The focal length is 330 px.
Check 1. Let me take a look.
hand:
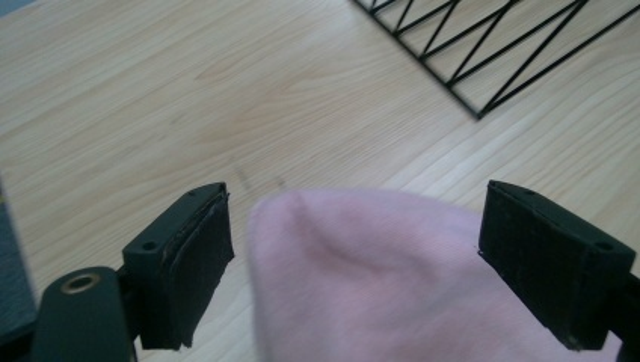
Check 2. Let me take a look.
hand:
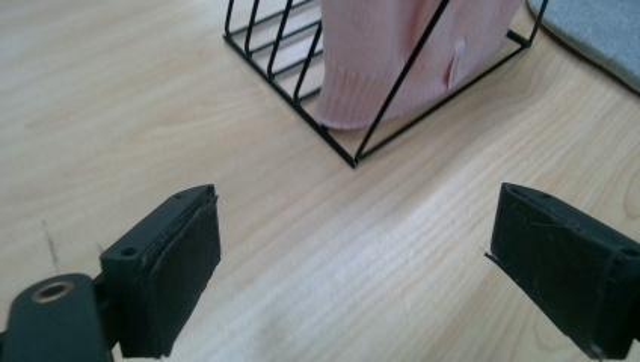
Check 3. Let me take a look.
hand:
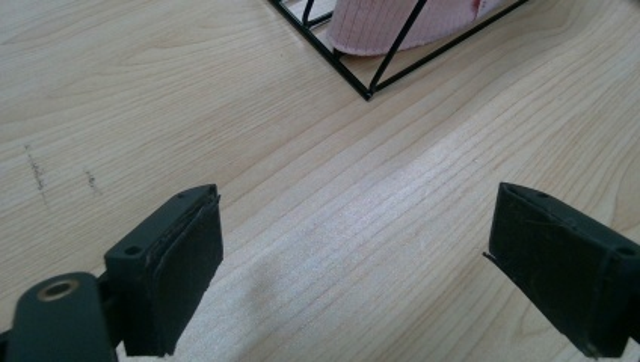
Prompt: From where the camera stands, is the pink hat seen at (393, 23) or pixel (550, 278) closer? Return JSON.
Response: {"value": "pixel (550, 278)"}

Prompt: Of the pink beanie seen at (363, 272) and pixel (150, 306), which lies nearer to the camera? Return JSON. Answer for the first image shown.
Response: {"value": "pixel (150, 306)"}

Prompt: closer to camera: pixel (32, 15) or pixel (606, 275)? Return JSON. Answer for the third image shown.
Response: {"value": "pixel (606, 275)"}

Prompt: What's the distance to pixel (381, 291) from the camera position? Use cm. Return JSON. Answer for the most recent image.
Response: {"value_cm": 13.9}

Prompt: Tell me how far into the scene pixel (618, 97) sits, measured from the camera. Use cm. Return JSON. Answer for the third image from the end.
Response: {"value_cm": 23.1}

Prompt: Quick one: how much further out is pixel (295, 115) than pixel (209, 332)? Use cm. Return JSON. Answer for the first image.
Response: {"value_cm": 4.9}

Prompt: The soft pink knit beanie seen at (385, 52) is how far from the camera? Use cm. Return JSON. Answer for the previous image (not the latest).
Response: {"value_cm": 16.4}

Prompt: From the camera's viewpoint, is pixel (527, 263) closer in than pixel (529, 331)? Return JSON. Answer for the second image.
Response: {"value": true}

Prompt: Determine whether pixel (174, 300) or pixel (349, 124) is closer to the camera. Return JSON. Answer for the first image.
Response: {"value": "pixel (174, 300)"}

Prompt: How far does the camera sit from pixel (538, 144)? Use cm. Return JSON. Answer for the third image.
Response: {"value_cm": 17.2}

